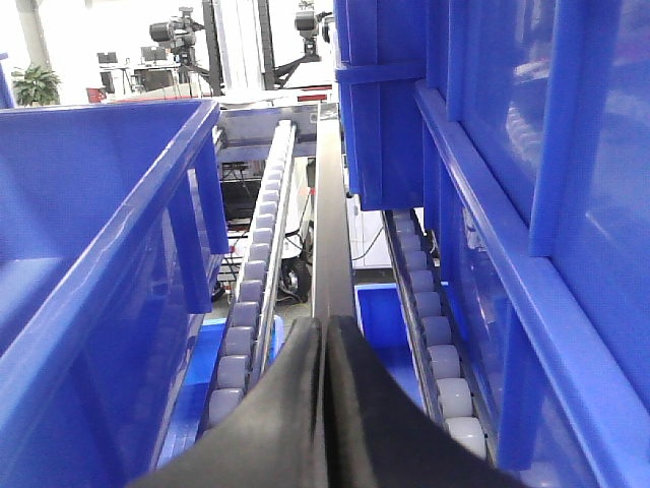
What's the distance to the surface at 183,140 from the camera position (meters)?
0.395

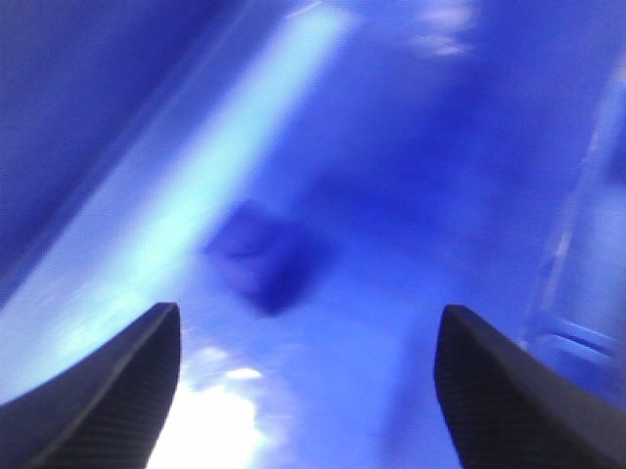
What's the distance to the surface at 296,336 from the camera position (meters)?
0.336

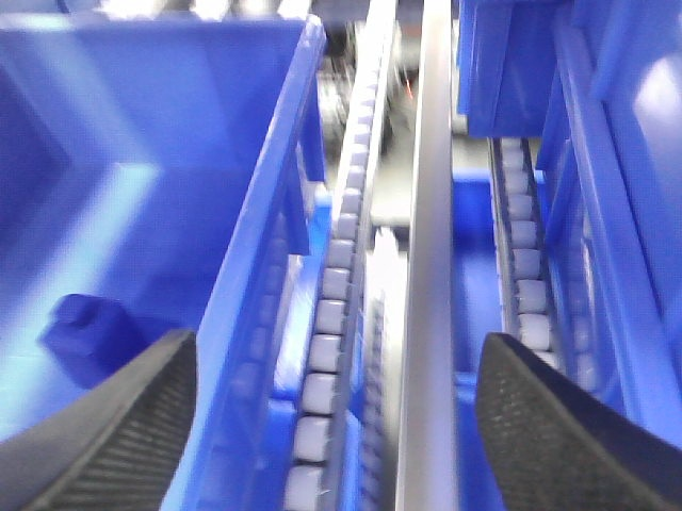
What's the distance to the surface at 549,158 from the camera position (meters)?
0.522

